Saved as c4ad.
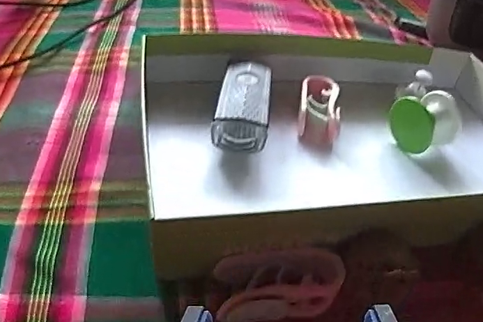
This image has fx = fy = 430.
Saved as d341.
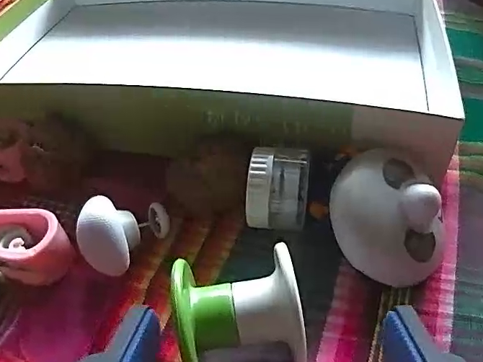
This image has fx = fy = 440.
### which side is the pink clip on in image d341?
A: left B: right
A

